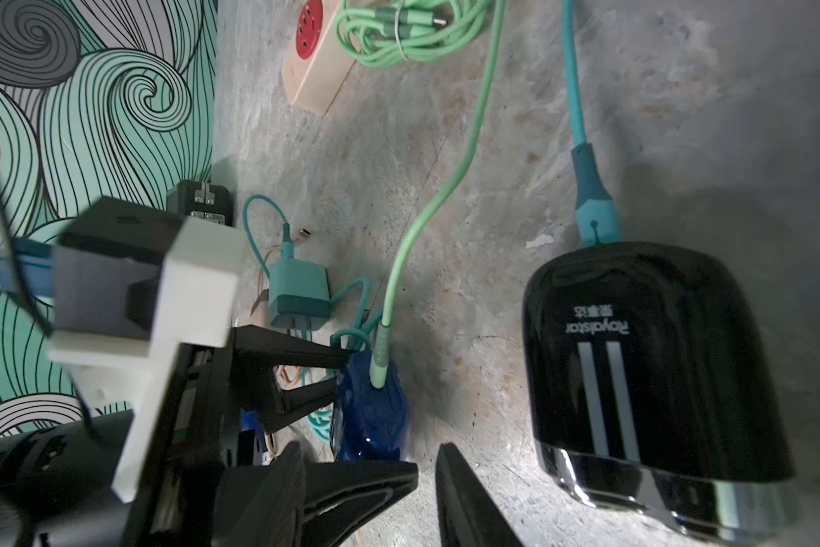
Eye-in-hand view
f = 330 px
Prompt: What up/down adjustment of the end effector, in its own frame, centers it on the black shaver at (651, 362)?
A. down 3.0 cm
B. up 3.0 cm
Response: B.

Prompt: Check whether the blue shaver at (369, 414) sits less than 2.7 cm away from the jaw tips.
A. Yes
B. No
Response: B.

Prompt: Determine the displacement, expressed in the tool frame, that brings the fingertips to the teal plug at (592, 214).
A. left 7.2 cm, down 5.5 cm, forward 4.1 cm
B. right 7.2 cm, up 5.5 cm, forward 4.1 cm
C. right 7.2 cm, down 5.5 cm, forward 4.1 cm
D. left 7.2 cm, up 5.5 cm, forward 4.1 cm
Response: B.

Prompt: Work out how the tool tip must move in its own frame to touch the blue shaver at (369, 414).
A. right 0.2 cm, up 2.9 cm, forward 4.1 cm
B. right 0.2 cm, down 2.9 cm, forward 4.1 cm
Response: B.

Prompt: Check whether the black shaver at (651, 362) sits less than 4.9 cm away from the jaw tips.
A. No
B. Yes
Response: A.

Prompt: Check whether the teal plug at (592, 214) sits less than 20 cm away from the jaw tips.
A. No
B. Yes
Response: B.

